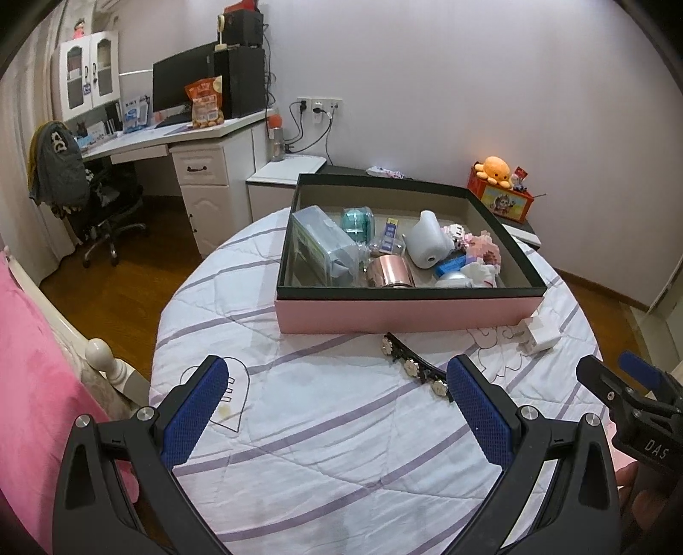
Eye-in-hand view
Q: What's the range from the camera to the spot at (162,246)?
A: The camera is 142.4 cm from the spot at (162,246).
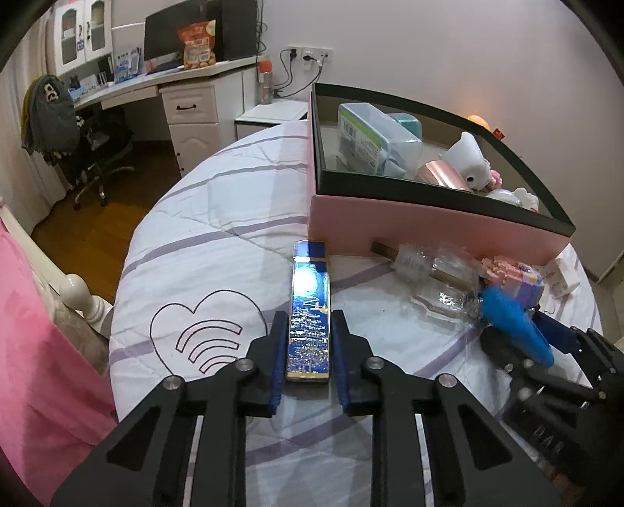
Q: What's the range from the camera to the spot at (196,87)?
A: The camera is 72.8 cm from the spot at (196,87).
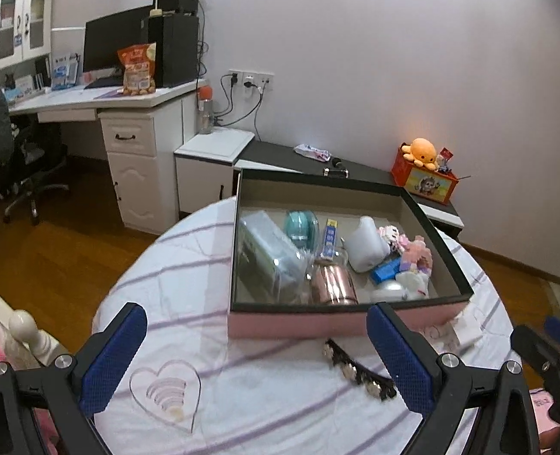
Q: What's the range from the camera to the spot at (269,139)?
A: The camera is 143.5 cm from the spot at (269,139).
